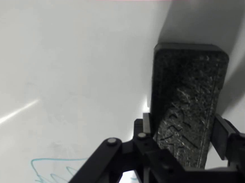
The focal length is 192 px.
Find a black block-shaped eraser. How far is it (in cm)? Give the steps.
Position in the image: (186, 81)
Endpoints: (150, 102), (215, 108)
Apparent span = √((215 - 150)² + (108 - 102)²) = 65 px
True span ≈ 4.9 cm
Distance = focal length · true span / apparent span = 192 · 4.9 / 65 = 14.5 cm
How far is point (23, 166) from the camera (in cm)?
25.1
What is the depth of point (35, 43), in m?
0.18
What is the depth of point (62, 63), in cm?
18.1
